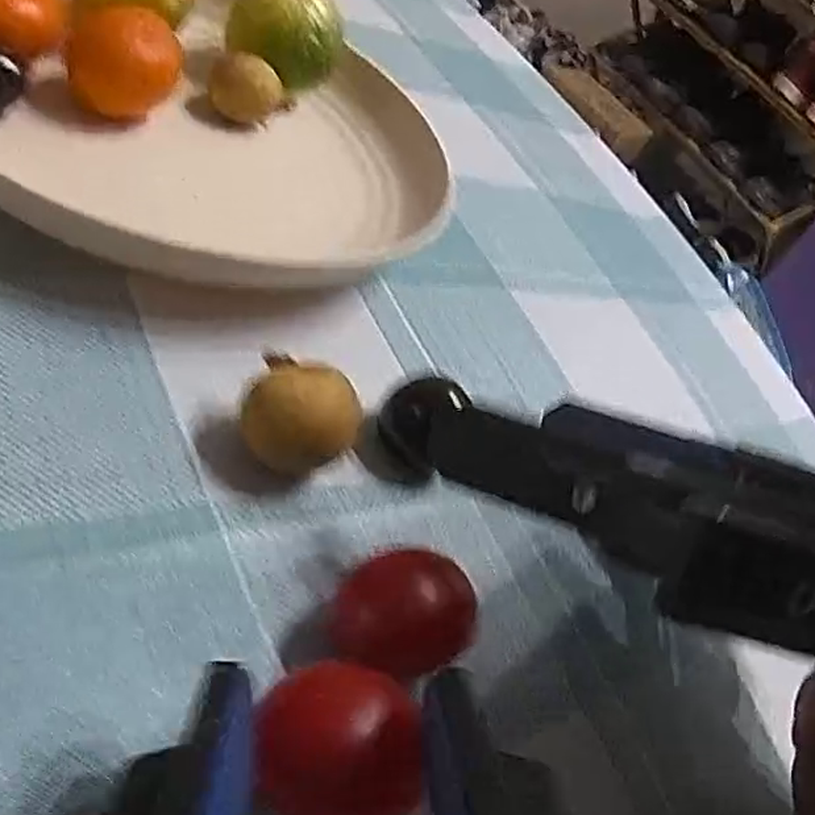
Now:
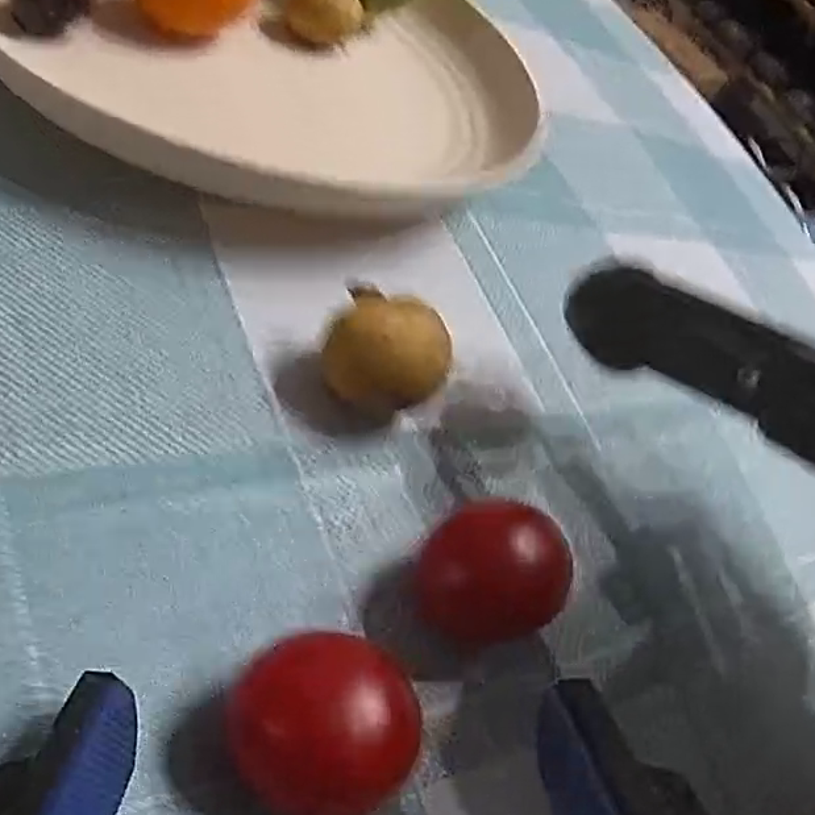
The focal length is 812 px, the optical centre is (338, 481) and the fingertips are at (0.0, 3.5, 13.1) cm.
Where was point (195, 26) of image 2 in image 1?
[124, 107]
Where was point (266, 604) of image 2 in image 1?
[192, 649]
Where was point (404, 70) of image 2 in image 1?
[323, 144]
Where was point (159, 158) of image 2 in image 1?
[88, 236]
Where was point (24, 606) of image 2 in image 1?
out of view
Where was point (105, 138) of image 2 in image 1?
[39, 218]
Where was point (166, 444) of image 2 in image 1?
[97, 503]
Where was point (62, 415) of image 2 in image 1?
[1, 477]
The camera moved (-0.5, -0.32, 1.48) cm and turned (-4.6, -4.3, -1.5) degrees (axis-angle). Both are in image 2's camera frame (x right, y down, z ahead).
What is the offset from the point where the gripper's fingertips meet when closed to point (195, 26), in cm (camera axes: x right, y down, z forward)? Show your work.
Same point in image 1: (124, 107)
Lens distortion: too large to triangulate
Estimated depth ~ 23.9 cm
Right of the camera ~ -4.8 cm
Down from the camera ~ -15.3 cm
From the fingertips = (right, down, depth) - fingertips = (-4.8, -15.3, 23.9) - (0.0, 3.5, 13.1) = (-4.8, -18.8, 10.8) cm
If I closed now, would that point be between the fingertips? no
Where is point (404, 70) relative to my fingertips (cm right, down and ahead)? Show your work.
Same point in image 1: (323, 144)
Lens distortion: too large to triangulate
Estimated depth ~ 30.0 cm
Right of the camera ~ 2.7 cm
Down from the camera ~ -16.8 cm
From the fingertips = (right, down, depth) - fingertips = (2.7, -16.8, 30.0) - (0.0, 3.5, 13.1) = (2.7, -20.3, 16.9) cm
If I closed now, would that point be between the fingertips? no
